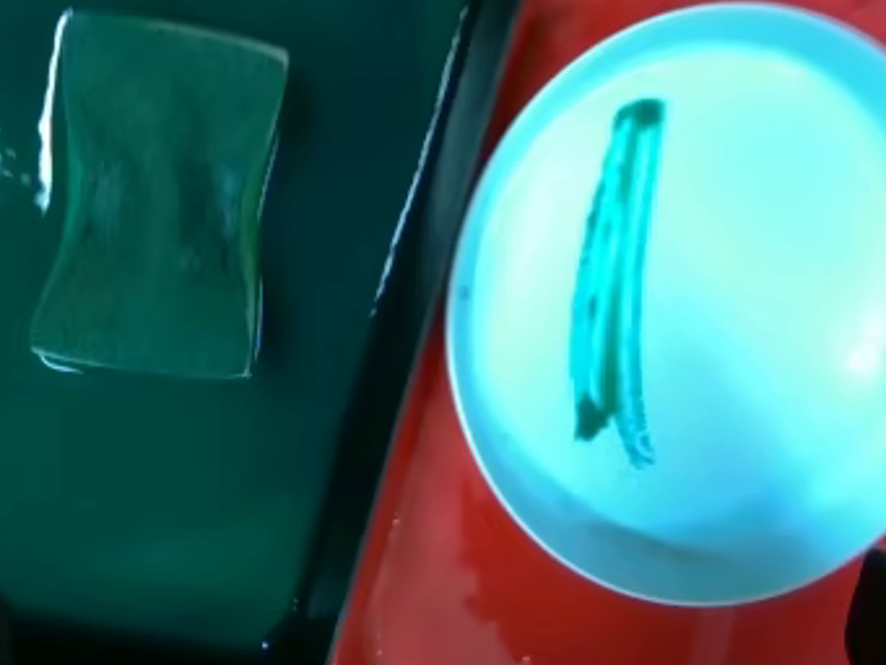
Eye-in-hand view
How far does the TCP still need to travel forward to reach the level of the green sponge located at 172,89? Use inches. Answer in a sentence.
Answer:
The approach depth from the fingertips to the green sponge located at 172,89 is about 5.4 inches.
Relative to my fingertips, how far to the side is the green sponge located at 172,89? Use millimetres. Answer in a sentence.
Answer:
The left/right gap between the gripper fingers and the green sponge located at 172,89 measures 63 millimetres left.
